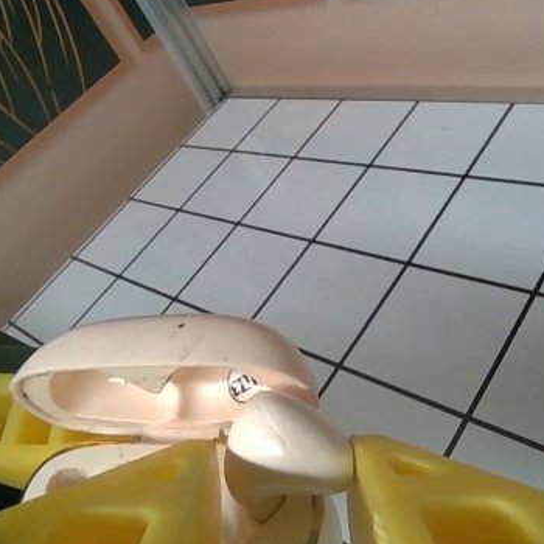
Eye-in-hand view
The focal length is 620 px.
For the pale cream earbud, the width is 0.7 inches.
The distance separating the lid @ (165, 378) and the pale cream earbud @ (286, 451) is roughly 1.1 inches.
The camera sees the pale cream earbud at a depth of 3.2 inches.
